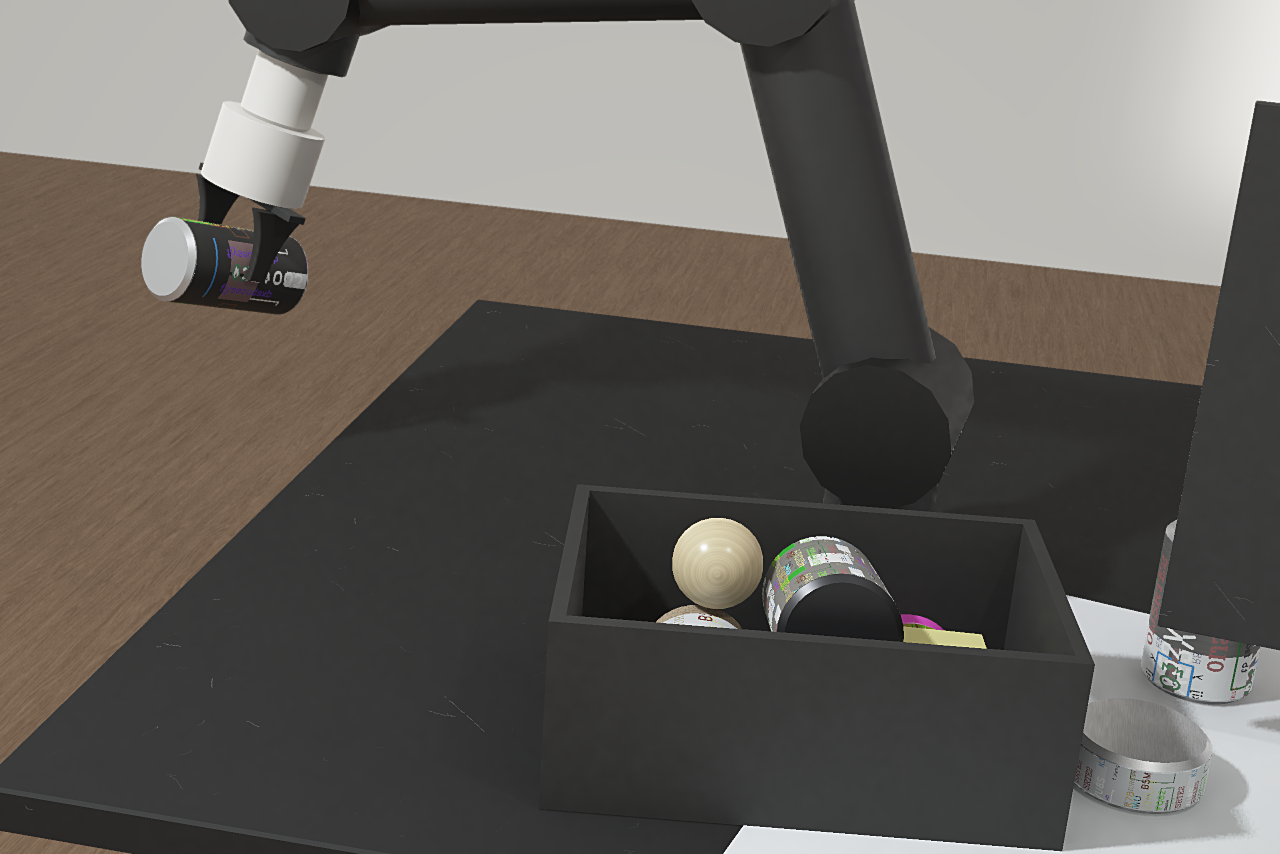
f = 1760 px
(1) From where this photo was taken, how far away is point (386, 531)?
Solution: 1.36 m.
(2) distance from camera to the ball near (717, 563)?
Solution: 1.07 m.
(3) Has the can near (1142, 756) got more than 2 m of space between it and the camera?
Solution: No.
(4) Is point (206, 212) less than 2 m from the camera?
Solution: Yes.
(5) Depth reading at point (236, 335)?
Solution: 4.32 m.
(6) What depth does the camera see point (922, 794) at?
Solution: 1.00 m.
(7) Please give distance of the can near (1142, 756) from point (1262, 727).
Solution: 0.16 m.
(8) Depth reading at point (303, 363)?
Solution: 4.15 m.
